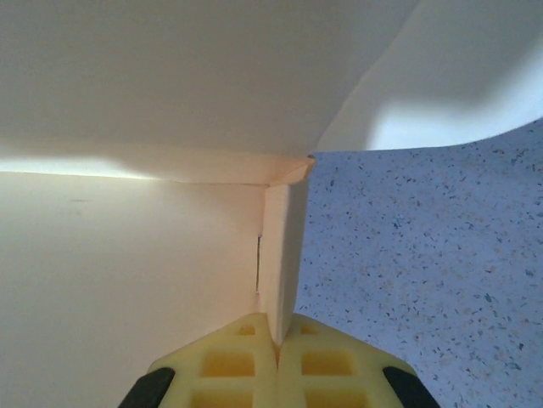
Operator: Roughly how far is pixel 10,222 from pixel 483,177 in the actual scene, in cm?
Robot: 24.9 cm
Operator: Can you tell how far pixel 483,177 is from the camera, in cm?
Robot: 21.5 cm
Operator: Given 30 cm, is pixel 390,236 nearer the camera than that? (yes/no)
Robot: yes
Operator: In terms of distance from the camera, does pixel 10,222 exceed pixel 291,281? (yes/no)
Robot: yes
Operator: What distance separates pixel 159,324 from the camera, in cm?
Robot: 11.3 cm
Operator: Please report the distance between the lens and pixel 144,380. I need it in cm.
Robot: 6.0 cm
Operator: I'd like the distance from the camera to pixel 393,326. I need it in cm.
Robot: 23.2 cm
